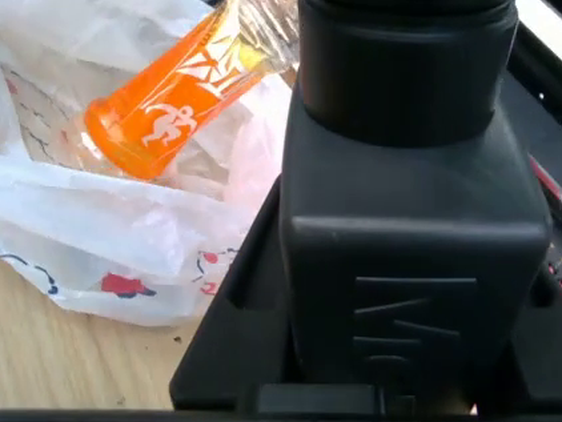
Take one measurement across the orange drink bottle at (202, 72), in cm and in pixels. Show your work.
Real size ≈ 5.3 cm
Endpoints: (178, 41), (229, 105)
Apparent size = √((229 − 178)² + (105 − 41)²) = 82 px
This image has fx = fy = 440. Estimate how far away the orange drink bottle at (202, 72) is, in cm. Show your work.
Depth = focal length × real size ÷ apparent size = 440 × 5.3 ÷ 82 = 28.4 cm
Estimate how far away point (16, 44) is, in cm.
29.9
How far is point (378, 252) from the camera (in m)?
0.06
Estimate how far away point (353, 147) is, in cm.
7.0
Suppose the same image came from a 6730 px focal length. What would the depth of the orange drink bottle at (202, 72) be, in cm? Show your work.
Depth = focal length × real size ÷ apparent size = 6730 × 5.3 ÷ 82 = 435.0 cm
